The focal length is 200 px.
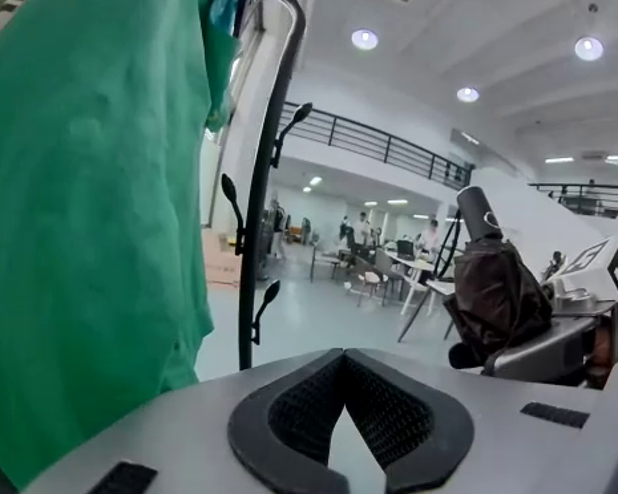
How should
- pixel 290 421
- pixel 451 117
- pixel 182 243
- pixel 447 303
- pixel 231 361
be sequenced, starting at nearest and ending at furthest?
1. pixel 290 421
2. pixel 447 303
3. pixel 182 243
4. pixel 231 361
5. pixel 451 117

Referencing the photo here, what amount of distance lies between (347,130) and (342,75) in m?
1.453

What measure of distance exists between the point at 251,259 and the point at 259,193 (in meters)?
0.098

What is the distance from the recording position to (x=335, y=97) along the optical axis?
166.51 inches

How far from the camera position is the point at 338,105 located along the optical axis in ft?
14.105

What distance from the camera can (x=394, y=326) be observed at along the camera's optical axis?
7.526 feet

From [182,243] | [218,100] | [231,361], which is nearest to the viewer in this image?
[218,100]

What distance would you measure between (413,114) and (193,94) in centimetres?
637.3

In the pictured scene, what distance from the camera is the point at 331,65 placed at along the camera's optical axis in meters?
3.816

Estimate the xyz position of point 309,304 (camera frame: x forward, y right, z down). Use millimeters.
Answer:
(2645, -9, 777)

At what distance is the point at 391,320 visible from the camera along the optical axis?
2431 millimetres

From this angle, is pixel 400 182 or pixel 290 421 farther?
pixel 400 182

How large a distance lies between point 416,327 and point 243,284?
2665 mm

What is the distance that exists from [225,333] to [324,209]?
3814 millimetres

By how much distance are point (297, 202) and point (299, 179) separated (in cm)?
55.1

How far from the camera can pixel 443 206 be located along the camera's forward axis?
5.164 m

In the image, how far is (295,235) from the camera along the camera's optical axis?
4873mm

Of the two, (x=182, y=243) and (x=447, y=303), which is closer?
(x=447, y=303)

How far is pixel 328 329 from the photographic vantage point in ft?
6.790

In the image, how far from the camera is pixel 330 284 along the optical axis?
141.07 inches

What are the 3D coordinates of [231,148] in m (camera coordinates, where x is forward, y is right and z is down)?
(3.555, -1.489, -1.860)

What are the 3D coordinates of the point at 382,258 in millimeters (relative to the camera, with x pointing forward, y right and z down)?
(3255, 1237, 192)
